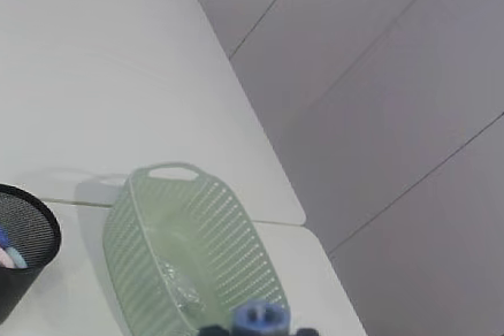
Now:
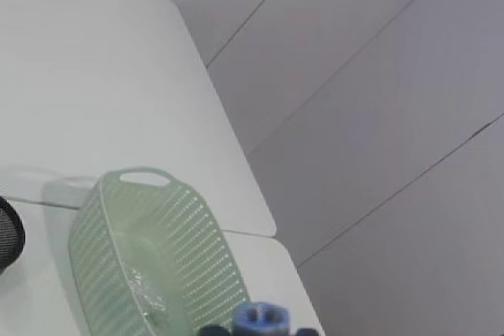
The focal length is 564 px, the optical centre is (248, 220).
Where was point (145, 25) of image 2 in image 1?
[167, 21]
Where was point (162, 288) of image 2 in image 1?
[195, 280]
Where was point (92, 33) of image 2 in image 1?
[115, 32]
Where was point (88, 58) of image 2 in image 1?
[112, 57]
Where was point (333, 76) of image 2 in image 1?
[357, 60]
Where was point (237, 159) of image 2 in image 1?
[264, 149]
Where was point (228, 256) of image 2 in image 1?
[258, 245]
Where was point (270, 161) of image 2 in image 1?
[298, 149]
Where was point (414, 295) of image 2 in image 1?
[450, 277]
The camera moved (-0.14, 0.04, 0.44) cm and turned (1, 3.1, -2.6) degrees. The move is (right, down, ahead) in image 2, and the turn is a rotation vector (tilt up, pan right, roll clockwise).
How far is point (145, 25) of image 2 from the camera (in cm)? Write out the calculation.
Same point in image 1: (167, 21)
Lens distortion: small
Without the rotation = (167, 21) rotated by (-1, -3.1, 2.6) degrees = (145, 26)
Disparity in y = 26 − 25 = 1 px, too small to triangulate
Depth ≈ 105.6 cm
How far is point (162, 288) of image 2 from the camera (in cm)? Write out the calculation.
Same point in image 1: (195, 280)
Lens distortion: small
Without the rotation = (195, 280) rotated by (-1, -3.1, 2.6) degrees = (161, 287)
Disparity in x = 161 − 162 = -1 px, too small to triangulate
Depth ≈ 66.8 cm
